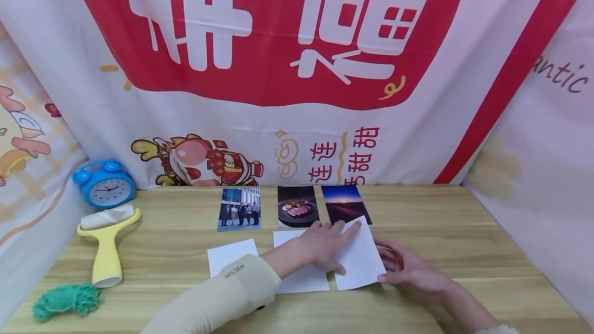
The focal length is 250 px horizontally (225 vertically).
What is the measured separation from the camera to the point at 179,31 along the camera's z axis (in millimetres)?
430

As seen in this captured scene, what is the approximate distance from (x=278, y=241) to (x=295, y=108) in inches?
13.36

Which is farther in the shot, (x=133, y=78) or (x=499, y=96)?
(x=499, y=96)

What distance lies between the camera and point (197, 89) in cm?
51.2

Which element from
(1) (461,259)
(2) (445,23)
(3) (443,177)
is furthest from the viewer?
(3) (443,177)

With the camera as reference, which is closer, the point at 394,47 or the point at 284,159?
the point at 394,47

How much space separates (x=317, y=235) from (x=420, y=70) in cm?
43.8

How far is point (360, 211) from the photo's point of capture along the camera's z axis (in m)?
0.661

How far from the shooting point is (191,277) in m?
0.497

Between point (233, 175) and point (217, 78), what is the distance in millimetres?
315

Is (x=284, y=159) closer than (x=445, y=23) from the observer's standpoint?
No

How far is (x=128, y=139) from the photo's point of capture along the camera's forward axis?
1.943ft

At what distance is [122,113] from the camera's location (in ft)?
1.798

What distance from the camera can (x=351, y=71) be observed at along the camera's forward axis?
1.735 ft

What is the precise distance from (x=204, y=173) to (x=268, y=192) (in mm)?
185

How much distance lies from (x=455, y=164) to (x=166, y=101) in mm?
765

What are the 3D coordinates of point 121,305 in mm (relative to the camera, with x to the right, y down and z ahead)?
(-318, 278, 443)

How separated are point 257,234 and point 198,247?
0.443ft

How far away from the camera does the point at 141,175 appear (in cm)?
65.7

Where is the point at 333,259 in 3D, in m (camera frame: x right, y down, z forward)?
(0.072, 0.201, 0.495)

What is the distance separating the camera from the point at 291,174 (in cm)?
70.2

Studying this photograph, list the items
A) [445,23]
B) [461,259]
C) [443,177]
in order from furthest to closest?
[443,177] > [461,259] > [445,23]

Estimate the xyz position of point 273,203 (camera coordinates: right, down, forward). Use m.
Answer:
(-0.063, 0.108, 0.666)
